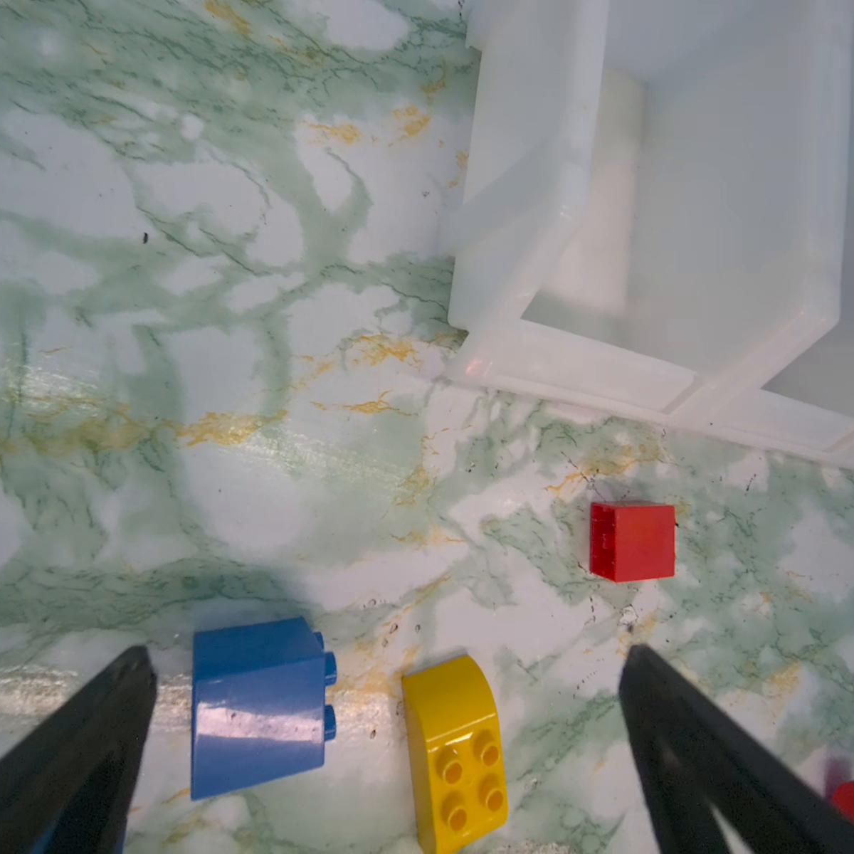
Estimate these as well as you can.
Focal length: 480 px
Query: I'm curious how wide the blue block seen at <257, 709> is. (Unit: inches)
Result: Somewhere near 1.6 in.
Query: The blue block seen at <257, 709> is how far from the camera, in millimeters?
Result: It's roughly 143 mm from the lens.
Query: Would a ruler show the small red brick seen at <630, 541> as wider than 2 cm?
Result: yes
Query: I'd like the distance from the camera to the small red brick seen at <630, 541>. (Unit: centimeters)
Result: The depth is 22.2 cm.
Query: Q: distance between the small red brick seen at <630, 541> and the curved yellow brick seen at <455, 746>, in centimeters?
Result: ~11.4 cm
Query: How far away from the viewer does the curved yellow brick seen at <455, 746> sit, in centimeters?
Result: The curved yellow brick seen at <455, 746> sits about 18.1 cm away.
